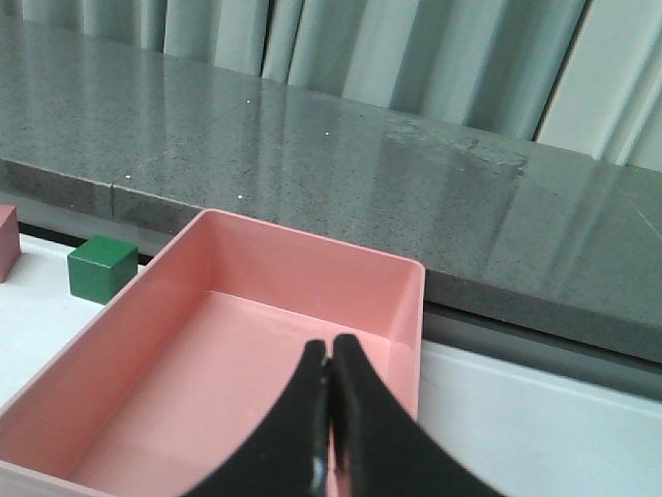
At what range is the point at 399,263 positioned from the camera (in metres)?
0.525

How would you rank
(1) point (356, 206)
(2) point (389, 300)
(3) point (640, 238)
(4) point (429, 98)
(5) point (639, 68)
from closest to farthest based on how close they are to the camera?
(2) point (389, 300) → (1) point (356, 206) → (3) point (640, 238) → (5) point (639, 68) → (4) point (429, 98)

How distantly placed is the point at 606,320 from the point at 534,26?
712 millimetres

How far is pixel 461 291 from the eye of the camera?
0.538 m

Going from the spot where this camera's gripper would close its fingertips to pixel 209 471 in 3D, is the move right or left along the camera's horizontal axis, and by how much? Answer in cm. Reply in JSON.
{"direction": "left", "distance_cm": 9.2}

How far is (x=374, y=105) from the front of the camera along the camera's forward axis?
1.113m

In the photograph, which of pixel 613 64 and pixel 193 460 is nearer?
pixel 193 460

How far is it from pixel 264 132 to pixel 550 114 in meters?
0.620

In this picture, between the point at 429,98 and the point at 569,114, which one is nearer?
the point at 569,114

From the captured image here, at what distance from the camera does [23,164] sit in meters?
0.564

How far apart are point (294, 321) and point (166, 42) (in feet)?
2.773

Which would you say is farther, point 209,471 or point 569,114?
point 569,114

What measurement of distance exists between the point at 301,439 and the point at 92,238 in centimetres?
53.6

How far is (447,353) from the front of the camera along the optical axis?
1.873ft

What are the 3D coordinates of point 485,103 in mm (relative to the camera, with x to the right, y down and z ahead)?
(337, -285, 1093)

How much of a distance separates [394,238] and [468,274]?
0.300 feet

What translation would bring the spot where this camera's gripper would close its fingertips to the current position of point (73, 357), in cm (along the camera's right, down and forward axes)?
(-17.4, 5.0, 23.0)

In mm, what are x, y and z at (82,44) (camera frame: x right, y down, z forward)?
(-509, -399, 1067)

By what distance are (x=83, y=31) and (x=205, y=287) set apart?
2.971 ft

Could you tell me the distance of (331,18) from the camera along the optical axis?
1.077m

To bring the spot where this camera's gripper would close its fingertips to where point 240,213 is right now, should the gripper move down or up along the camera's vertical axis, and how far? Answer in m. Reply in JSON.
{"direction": "up", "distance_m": 0.057}

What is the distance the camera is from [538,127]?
1094 mm

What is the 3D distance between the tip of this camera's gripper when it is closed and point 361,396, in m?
0.031

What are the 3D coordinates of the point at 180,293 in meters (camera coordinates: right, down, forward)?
(-0.145, 0.056, 0.502)

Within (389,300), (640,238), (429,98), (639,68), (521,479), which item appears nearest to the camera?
(521,479)

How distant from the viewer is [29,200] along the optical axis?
59.0cm

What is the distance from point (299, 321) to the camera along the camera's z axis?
56.0 centimetres
